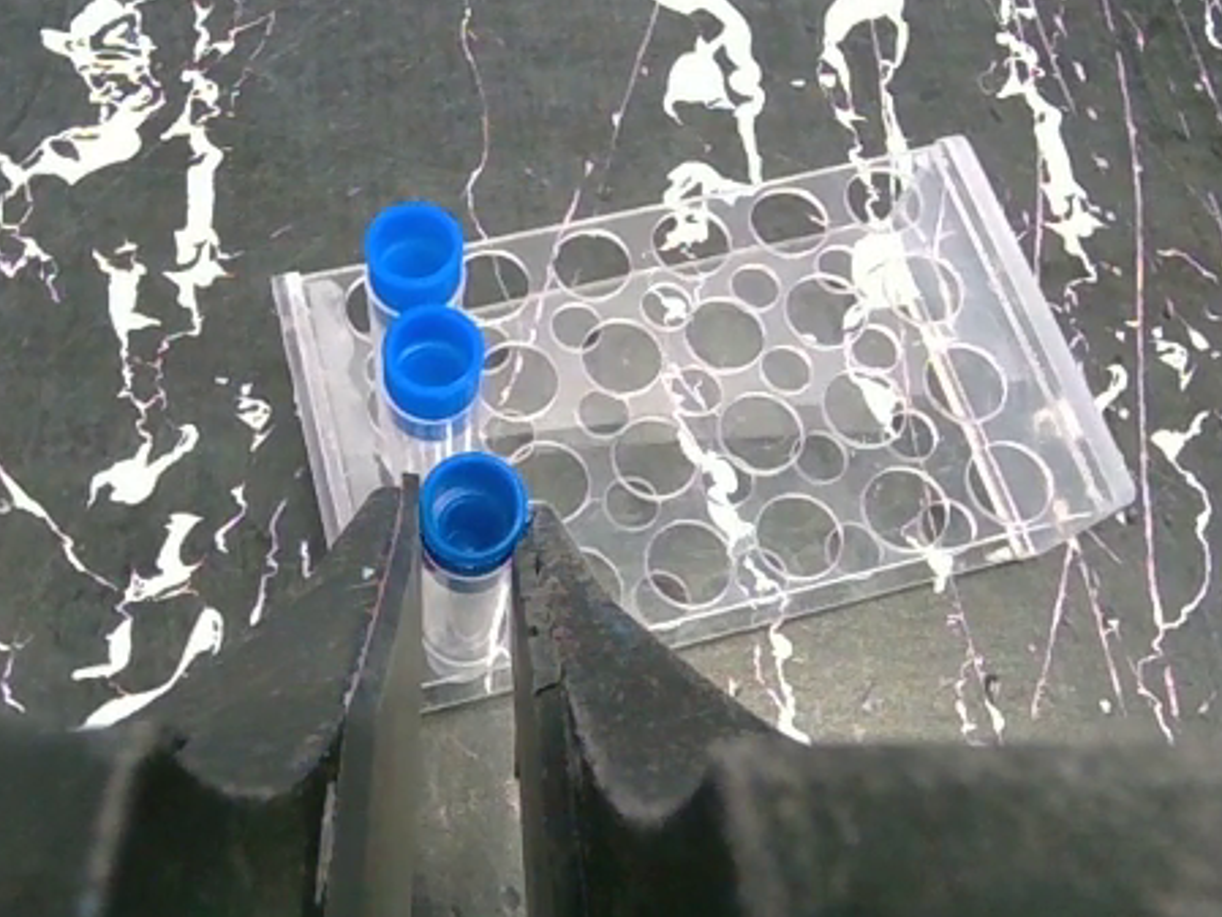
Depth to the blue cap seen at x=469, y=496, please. The estimated depth of the blue cap seen at x=469, y=496 from the camera is 5.4 inches.
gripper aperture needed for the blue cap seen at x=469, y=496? The real-world width of the blue cap seen at x=469, y=496 is close to 0.5 inches.
